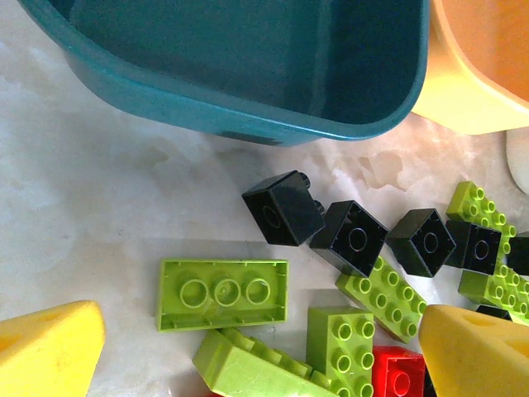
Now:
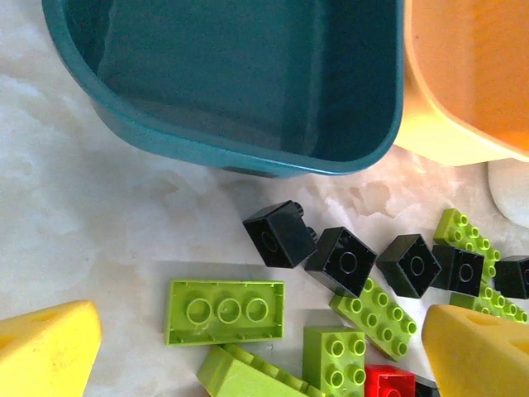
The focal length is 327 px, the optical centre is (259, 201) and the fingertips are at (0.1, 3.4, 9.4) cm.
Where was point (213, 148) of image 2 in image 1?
[209, 106]
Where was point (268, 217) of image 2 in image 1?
[271, 189]
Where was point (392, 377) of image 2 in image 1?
[401, 360]
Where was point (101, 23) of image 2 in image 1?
out of view
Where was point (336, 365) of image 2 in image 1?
[343, 349]
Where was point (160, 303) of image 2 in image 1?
[151, 284]
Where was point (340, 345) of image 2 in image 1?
[347, 328]
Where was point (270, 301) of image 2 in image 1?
[272, 281]
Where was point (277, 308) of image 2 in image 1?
[280, 289]
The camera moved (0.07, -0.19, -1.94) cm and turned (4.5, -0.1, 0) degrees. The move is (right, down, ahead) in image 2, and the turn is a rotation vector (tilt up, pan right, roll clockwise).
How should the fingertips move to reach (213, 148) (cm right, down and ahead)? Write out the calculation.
In image 1: (209, 106)
Lens distortion: small
With the camera's turn undone = (209, 106) rotated by (-4.5, 0.1, 0) degrees = (211, 133)
Parallax in y = 133 − 148 = -15 px
Pixels from centre = 133 − 201 = -68 px
Depth = (focal length × move down − pixels from centre × move ahead) ÷ parallax = (327 × (-0.19) − (-68) × (-1.94)) ÷ (-15) = (-62.13 − 131.92) ÷ (-15) = -194.05 ÷ (-15) = 12.9 cm
Right of the camera = (x − centre x) × depth ÷ focal length = (213 − 259) × 12.9 ÷ 327 = -1.8 cm
Down from the camera = (y − centre y) × depth ÷ focal length = (148 − 201) × 12.9 ÷ 327 = -2.1 cm
From the fingertips = (right, down, depth) − fingertips = (-1.8, -2.1, 12.9) − (0.1, 3.4, 9.4) = (-1.9, -5.5, 3.5) cm
If I closed now, would that point be between the fingertips? no
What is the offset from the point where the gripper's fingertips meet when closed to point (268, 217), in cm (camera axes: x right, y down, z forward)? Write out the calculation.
In image 1: (271, 189)
Lens distortion: small
With the camera's turn undone = (271, 189) rotated by (-4.5, 0.1, 0) degrees = (272, 215)
Parallax in x = 272 − 268 = 4 px, too small to triangulate
Depth by eye ≈ 16.7 cm
Right of the camera = (x − centre x) × depth ÷ focal length = (268 − 259) × 16.7 ÷ 327 = 0.5 cm
Down from the camera = (y − centre y) × depth ÷ focal length = (217 − 201) × 16.7 ÷ 327 = 0.8 cm
From the fingertips = (right, down, depth) − fingertips = (0.5, 0.8, 16.7) − (0.1, 3.4, 9.4) = (0.4, -2.6, 7.3) cm
If I closed now, would that point be between the fingertips? no
